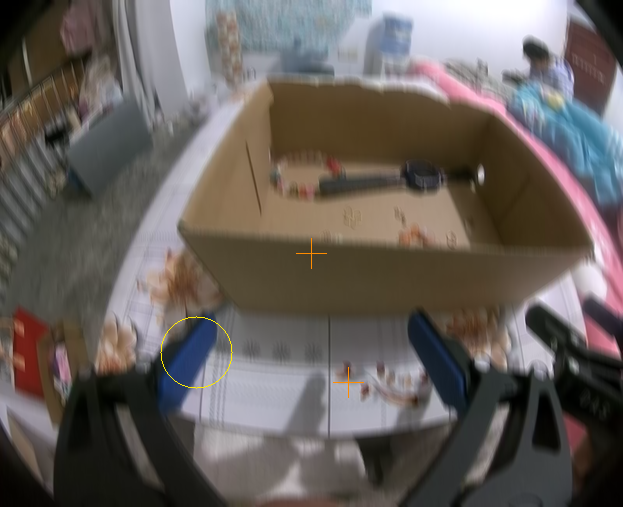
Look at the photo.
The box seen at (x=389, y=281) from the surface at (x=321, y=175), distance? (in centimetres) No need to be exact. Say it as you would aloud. Twenty centimetres
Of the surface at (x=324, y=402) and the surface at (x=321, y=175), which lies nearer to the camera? The surface at (x=324, y=402)
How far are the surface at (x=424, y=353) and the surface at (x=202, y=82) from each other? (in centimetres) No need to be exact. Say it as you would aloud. Two hundred twelve centimetres
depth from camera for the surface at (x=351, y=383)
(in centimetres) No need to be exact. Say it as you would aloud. Sixteen centimetres
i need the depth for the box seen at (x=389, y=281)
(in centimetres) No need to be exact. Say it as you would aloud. Twelve centimetres
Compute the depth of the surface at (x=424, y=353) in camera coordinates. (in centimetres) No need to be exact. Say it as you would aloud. Nine centimetres
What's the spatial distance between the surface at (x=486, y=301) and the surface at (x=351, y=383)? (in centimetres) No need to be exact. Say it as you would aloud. Thirteen centimetres
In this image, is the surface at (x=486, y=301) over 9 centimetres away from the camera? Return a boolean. True
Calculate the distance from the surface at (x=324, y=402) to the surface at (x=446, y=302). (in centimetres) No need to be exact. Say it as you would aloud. Twelve centimetres
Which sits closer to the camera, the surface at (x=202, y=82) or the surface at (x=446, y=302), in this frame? The surface at (x=446, y=302)
